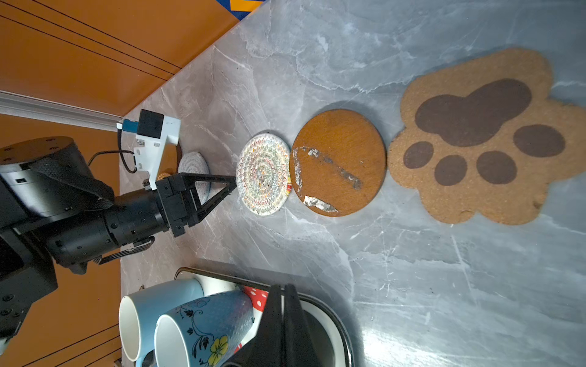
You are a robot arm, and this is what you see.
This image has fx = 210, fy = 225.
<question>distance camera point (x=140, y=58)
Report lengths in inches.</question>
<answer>17.3</answer>
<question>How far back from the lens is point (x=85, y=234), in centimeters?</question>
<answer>21.5</answer>
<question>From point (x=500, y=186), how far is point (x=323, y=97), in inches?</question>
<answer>6.9</answer>
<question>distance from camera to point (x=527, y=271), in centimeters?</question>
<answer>14.6</answer>
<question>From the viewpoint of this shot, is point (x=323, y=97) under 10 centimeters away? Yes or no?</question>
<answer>No.</answer>
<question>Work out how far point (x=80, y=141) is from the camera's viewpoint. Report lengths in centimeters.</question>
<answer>63.8</answer>
